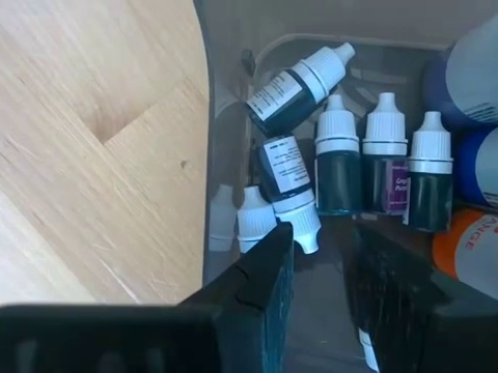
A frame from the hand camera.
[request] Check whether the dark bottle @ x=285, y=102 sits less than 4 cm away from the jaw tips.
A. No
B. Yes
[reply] A
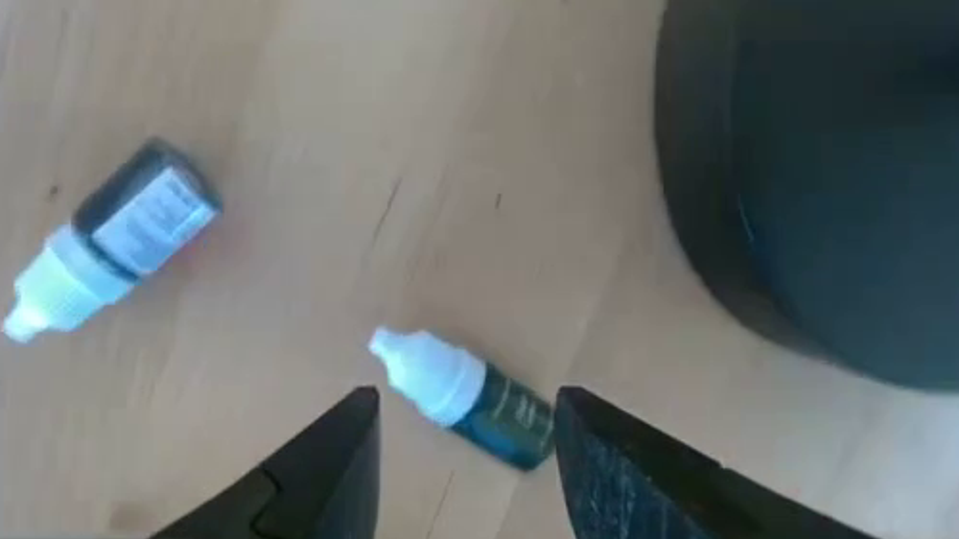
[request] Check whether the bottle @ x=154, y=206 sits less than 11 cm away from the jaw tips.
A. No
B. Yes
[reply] B
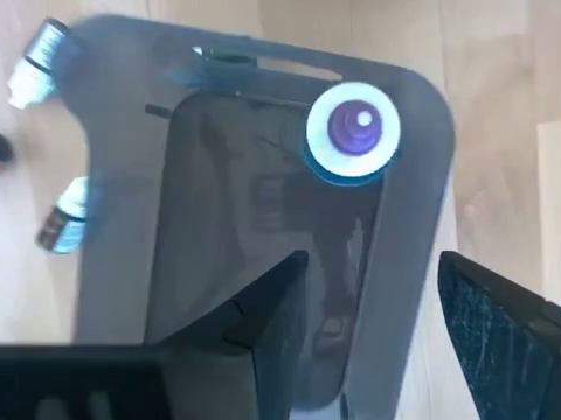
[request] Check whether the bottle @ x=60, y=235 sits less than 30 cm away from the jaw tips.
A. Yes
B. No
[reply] A
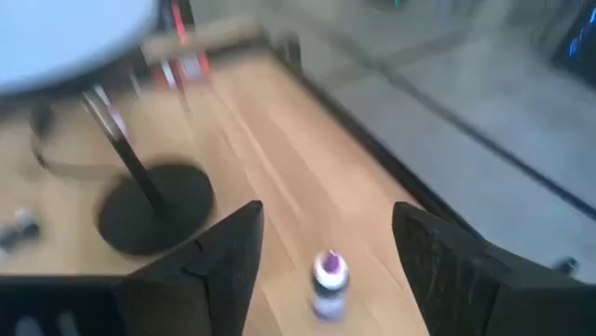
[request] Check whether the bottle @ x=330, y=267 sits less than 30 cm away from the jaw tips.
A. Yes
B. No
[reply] A
